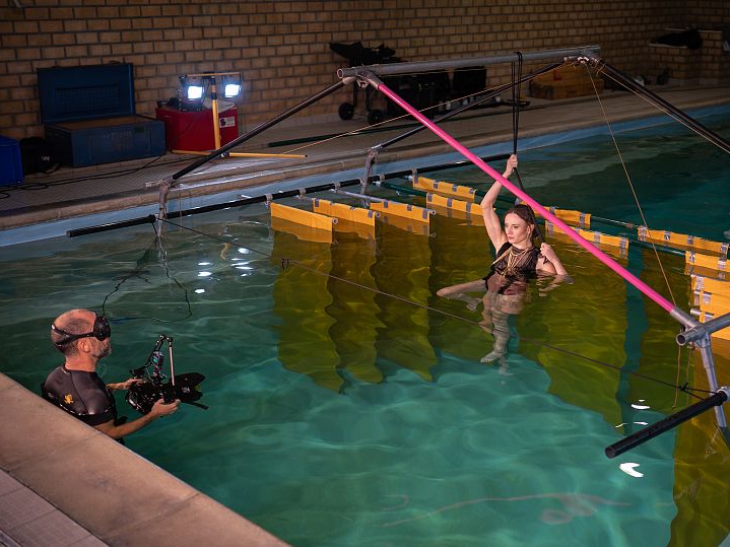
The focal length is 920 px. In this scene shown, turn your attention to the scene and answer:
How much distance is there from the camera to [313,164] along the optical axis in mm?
12135

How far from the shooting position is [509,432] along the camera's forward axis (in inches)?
221

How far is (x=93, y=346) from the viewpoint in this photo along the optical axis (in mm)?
4836

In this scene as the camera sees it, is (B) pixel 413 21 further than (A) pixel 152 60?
Yes

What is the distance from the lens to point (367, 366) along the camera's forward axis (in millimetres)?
6551

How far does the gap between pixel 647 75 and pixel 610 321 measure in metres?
15.9

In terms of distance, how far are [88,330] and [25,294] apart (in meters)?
3.61

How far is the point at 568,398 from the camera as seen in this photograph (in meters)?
6.03

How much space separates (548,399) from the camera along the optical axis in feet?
19.8

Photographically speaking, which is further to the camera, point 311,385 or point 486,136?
point 486,136

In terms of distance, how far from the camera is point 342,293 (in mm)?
8024

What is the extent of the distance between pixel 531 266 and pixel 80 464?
13.9 ft

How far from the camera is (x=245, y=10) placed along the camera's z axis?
48.0ft

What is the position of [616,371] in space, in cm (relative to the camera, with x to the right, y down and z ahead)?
(176, 69, 641)

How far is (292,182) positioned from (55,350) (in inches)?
215

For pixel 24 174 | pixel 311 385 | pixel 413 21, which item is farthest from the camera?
pixel 413 21

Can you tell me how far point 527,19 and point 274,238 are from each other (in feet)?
37.9

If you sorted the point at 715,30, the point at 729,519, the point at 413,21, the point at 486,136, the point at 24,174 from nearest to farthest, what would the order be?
the point at 729,519 → the point at 24,174 → the point at 486,136 → the point at 413,21 → the point at 715,30

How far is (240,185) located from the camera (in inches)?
447

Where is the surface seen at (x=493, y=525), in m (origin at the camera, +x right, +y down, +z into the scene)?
(0.65, 1.27, 4.66)

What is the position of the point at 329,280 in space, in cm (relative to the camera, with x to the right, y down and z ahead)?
(-32, 6, 838)

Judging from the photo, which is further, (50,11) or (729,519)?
(50,11)

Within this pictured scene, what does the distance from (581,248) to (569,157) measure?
17.5 feet
